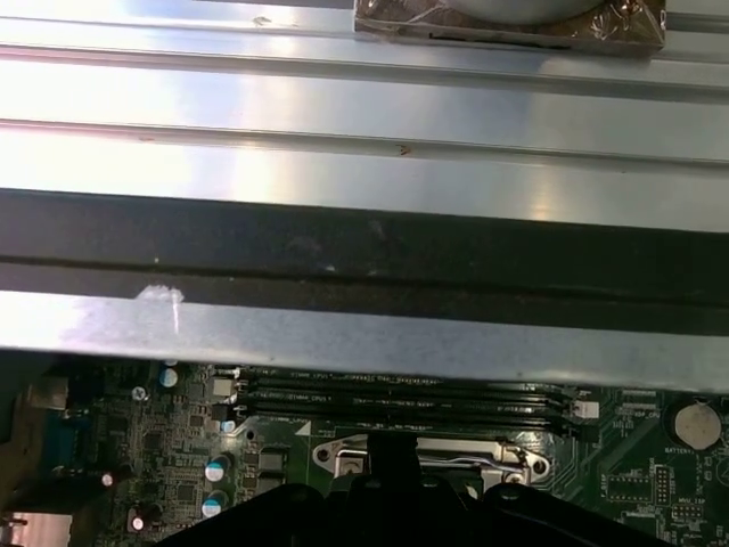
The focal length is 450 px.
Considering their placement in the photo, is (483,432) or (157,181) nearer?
(483,432)

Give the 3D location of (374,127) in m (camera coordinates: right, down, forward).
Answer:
(0.006, -0.079, 0.237)

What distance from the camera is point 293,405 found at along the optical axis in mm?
196

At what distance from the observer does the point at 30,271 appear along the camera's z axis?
5.2cm

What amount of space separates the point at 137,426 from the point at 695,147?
1.011 feet

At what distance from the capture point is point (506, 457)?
192 millimetres

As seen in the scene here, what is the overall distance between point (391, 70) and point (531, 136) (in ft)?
0.268

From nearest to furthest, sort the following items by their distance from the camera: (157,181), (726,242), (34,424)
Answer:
(726,242)
(34,424)
(157,181)

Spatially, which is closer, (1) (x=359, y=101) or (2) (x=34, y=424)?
(2) (x=34, y=424)

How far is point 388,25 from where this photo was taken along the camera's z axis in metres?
0.228

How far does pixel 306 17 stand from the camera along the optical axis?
238 millimetres

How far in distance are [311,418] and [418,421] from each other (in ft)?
0.152

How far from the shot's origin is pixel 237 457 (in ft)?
0.640

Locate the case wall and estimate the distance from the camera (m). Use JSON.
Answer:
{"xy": [365, 241], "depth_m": 0.051}

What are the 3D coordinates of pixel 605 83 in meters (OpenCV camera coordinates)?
(0.130, -0.104, 0.238)

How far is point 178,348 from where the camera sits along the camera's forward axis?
5.2 cm

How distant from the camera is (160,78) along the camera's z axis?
0.774 feet

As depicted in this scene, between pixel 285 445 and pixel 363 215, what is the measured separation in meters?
0.168
